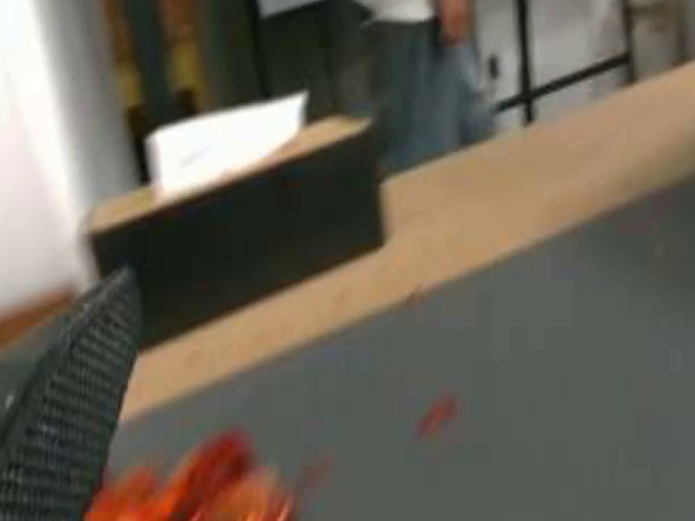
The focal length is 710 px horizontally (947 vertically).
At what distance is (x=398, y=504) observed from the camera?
1.085 ft

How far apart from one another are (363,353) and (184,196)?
0.571 ft

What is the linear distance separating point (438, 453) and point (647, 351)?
12.0 cm

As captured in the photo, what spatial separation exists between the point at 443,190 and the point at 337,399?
0.261 meters

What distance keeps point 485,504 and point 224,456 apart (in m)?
0.128

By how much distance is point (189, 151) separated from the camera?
1.861 feet

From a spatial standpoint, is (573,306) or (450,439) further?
(573,306)

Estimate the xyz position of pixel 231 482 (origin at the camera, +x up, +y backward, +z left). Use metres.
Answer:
(-0.080, -0.348, 0.056)

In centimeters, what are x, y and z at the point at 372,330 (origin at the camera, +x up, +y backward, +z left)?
(-3.3, -46.2, -1.5)

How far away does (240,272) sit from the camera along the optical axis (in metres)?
0.551

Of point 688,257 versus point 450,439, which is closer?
point 450,439

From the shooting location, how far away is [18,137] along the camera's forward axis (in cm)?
64.9

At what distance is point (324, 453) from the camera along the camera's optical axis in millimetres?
373

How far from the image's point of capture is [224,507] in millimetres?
323

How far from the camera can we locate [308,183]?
0.553 m

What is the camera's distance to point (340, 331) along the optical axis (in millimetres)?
473

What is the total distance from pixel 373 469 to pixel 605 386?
121 mm

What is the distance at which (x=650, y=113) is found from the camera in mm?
650

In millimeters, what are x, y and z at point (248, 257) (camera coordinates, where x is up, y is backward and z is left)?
(2, -550, 77)

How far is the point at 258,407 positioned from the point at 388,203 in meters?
0.251
